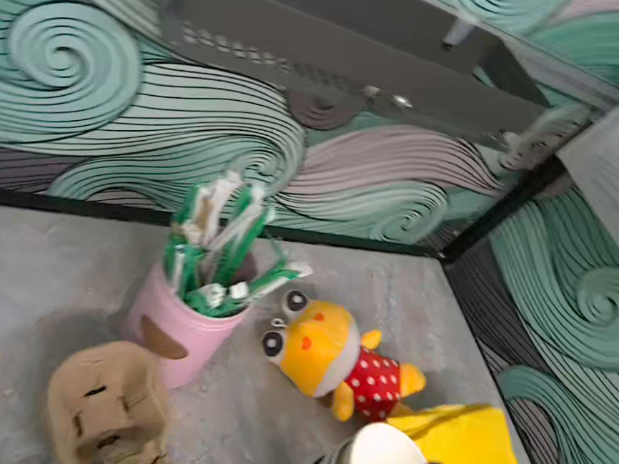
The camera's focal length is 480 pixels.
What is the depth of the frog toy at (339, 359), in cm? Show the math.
Physical size ≈ 17.1 cm
Endpoints: (287, 320), (397, 404)
Size in the image = √((397 - 287)² + (404 - 320)²) = 138 px
Depth = focal length × physical size / size in the image = 480 × 17.1 / 138 = 59.5 cm
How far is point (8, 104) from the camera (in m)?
0.536
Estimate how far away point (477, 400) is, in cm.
75.7
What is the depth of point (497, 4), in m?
0.569
